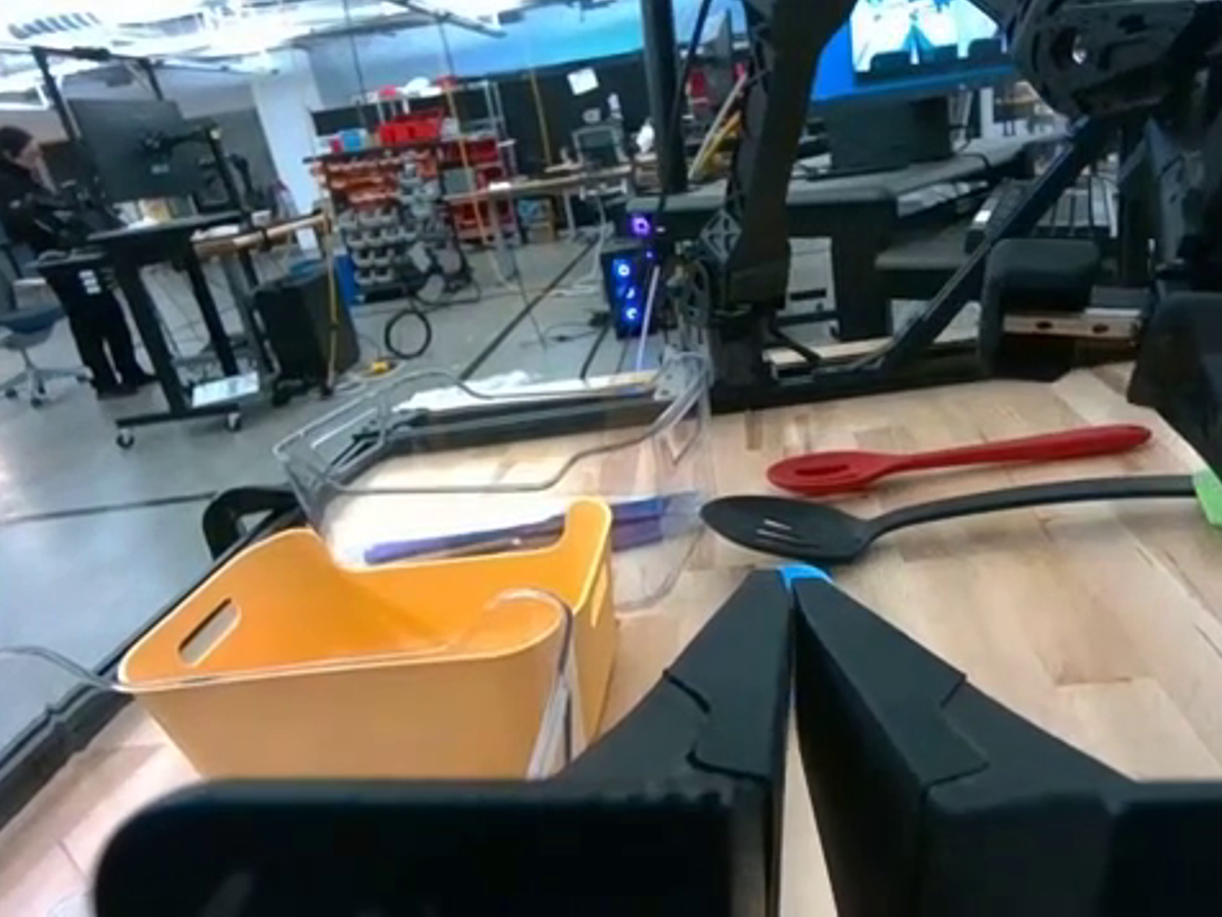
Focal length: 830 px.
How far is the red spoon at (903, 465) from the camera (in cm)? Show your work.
Physical size ~ 25.2 cm
Opposite edges: (768, 478), (1144, 443)
Apparent size = sqrt((1144 - 768)**2 + (478 - 443)**2) = 378 px
Distance from the camera = focal length * physical size / apparent size = 830 * 25.2 / 378 = 55.3 cm
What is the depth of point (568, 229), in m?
4.34
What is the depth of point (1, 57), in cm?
374.9
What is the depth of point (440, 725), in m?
0.33
